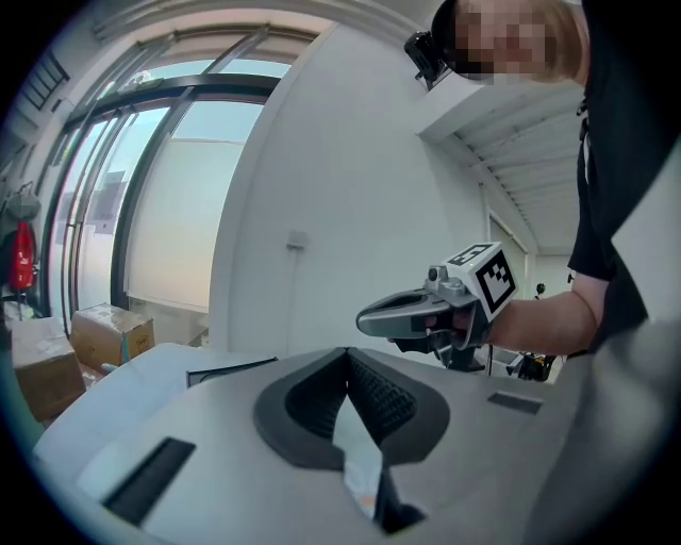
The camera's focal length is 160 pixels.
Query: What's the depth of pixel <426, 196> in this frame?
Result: 1.080 m
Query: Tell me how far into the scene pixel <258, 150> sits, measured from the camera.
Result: 0.678 m
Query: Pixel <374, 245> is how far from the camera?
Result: 0.918 m
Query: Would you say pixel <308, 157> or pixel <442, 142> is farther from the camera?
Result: pixel <442, 142>
